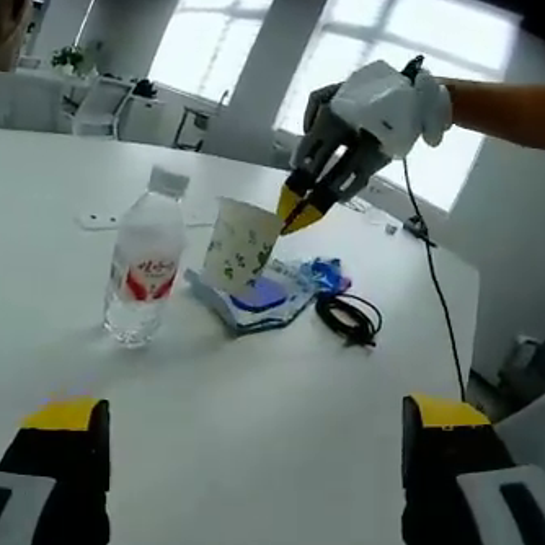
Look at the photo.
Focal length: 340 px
### the paper cup seen at (243, 239) broader than 100 mm
Reply YES or NO.
NO

### I'd like the real length of the paper cup seen at (243, 239), please.
81 mm or so.

### Estimate the camera's range to the bottle seen at (150, 239).
Close to 268 mm.

